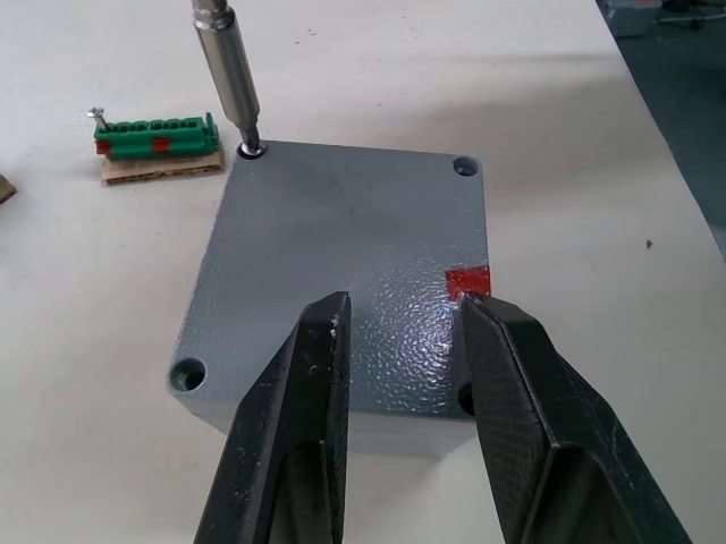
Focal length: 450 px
Say how much deeper the surface at (570, 100) sits than the surface at (248, 385).
Behind the surface at (248, 385), at a greater camera distance, sits the surface at (570, 100), by 135 millimeters.
From the camera, how far is the surface at (432, 351)?
Relative to the camera, the surface at (432, 351) sits at a depth of 100 millimeters.
Ranking the surface at (7, 324) and the surface at (490, 130) by distance from the camera, which comes out farther?
Between the surface at (7, 324) and the surface at (490, 130), the object deeper in the scene is the surface at (490, 130).
Between the surface at (432, 351) and the surface at (490, 130), what's the distance?
Measured point to point, the surface at (432, 351) and the surface at (490, 130) are 152 millimeters apart.
Which is closer: the surface at (571, 31), the surface at (74, 227)?
Measured from the camera, the closer of the surface at (571, 31) and the surface at (74, 227) is the surface at (74, 227).
